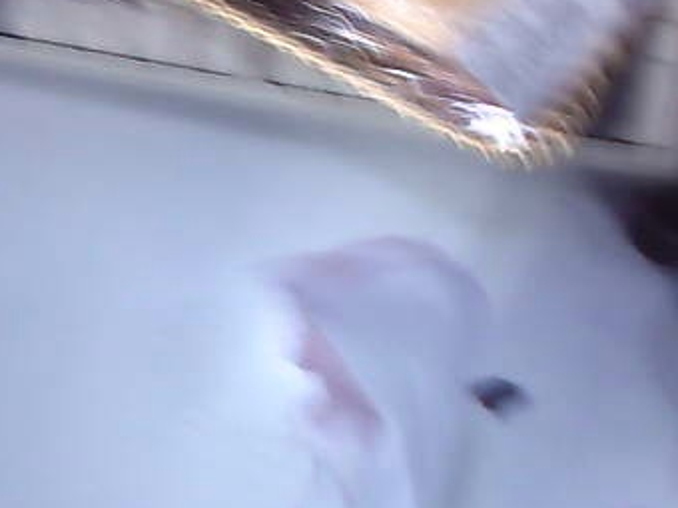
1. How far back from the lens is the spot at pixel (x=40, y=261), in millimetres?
about 358 millimetres
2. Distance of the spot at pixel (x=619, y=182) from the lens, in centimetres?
about 34.2 centimetres
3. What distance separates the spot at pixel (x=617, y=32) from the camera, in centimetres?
about 28.2 centimetres
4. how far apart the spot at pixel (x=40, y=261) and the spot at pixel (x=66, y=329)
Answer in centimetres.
about 3.0 centimetres
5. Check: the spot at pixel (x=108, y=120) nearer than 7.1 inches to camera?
no
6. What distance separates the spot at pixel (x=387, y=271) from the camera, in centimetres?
about 34.4 centimetres
